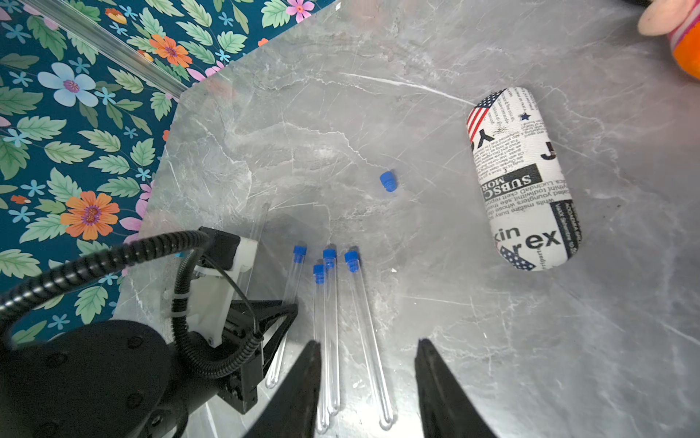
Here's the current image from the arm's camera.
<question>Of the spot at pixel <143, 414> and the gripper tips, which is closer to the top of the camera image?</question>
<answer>The gripper tips</answer>
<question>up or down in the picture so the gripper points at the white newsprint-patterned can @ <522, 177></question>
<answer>Up</answer>
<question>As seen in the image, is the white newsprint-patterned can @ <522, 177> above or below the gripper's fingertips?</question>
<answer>Above</answer>
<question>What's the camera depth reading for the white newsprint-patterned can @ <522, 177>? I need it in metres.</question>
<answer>0.198 m</answer>
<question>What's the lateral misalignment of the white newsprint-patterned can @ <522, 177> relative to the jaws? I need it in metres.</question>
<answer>0.129 m right</answer>
